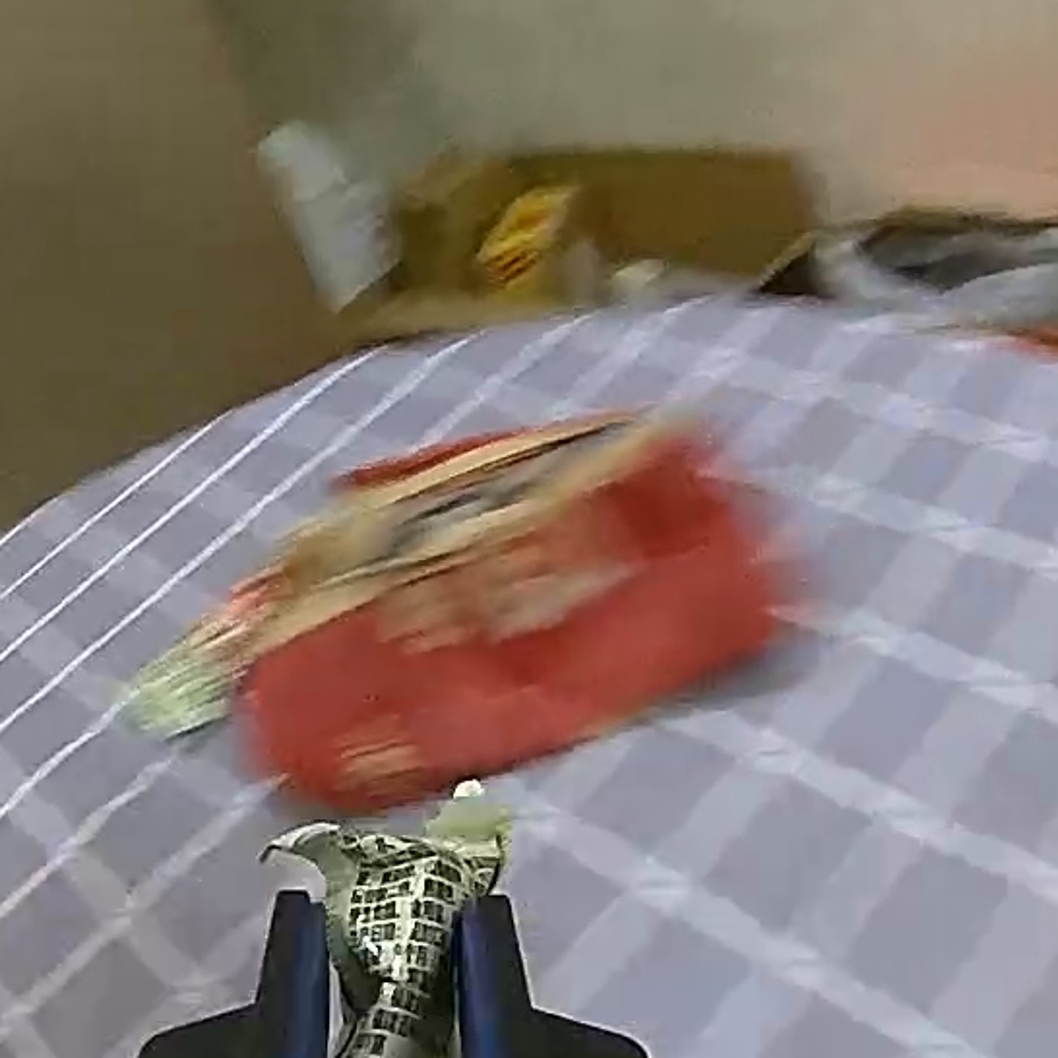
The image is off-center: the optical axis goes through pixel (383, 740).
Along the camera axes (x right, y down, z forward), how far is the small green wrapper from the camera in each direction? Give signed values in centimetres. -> [-5.6, 1.5, 32.6]
